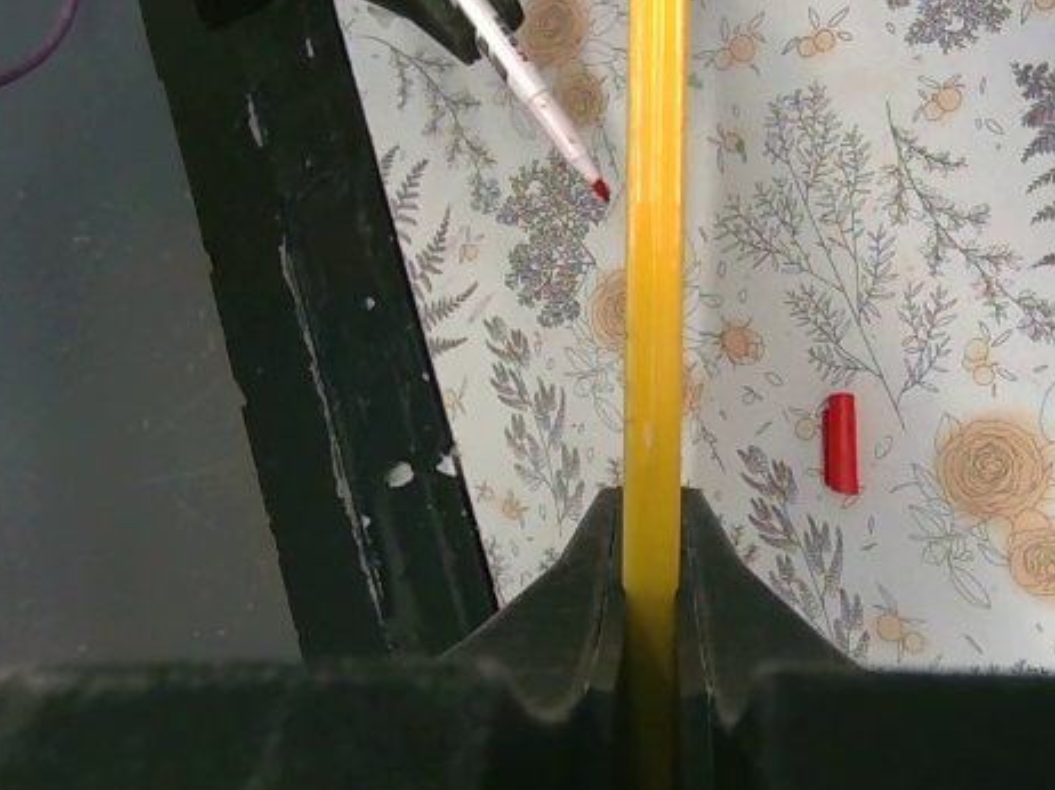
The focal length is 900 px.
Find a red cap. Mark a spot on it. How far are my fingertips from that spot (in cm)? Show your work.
Where the fingertips would meet: pixel (654, 509), depth ≈ 14.9 cm
Red cap: pixel (839, 444), depth ≈ 37.2 cm
Forward = object depth − fingertip depth = 37.2 − 14.9 = 22.3 cm
Right of the fingertips ≈ 7.4 cm
Down from the fingertips ≈ 0.2 cm
Total distance = √(forward² + right² + down²) = √(22.3² + 7.4² + 0.2²) = 23.5 cm
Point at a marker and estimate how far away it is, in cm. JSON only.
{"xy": [514, 55], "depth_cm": 25.2}
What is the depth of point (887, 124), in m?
0.378
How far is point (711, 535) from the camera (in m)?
0.120
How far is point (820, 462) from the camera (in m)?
0.383
